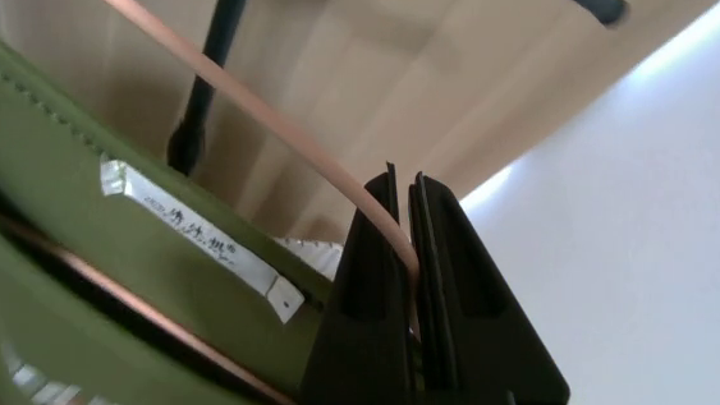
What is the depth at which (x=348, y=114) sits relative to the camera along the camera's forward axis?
2.717 feet

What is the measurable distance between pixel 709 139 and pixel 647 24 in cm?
22.9

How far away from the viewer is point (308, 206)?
43.52 inches

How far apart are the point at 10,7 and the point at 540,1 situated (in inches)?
29.58

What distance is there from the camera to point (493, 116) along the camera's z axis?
0.910m

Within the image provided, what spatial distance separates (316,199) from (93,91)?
1.770 feet

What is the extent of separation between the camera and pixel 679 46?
0.719 meters

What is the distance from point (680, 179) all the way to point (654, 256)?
0.150 m

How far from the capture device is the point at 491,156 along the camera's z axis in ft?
3.385

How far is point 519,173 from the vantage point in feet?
3.301

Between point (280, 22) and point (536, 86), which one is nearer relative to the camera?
point (280, 22)

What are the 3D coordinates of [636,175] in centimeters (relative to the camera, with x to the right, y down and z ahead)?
(54.1, -5.2, 78.3)

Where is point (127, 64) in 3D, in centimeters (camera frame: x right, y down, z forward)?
(-35.6, -21.2, 64.3)

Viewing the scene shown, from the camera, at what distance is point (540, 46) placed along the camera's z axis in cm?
74.3

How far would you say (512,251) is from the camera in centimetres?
102.2

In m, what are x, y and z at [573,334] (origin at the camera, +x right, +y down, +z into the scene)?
(0.470, 0.290, 0.882)

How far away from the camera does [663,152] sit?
2.439ft

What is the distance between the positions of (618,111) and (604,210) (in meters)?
0.201

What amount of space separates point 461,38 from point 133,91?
552 mm

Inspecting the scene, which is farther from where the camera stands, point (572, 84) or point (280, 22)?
point (572, 84)
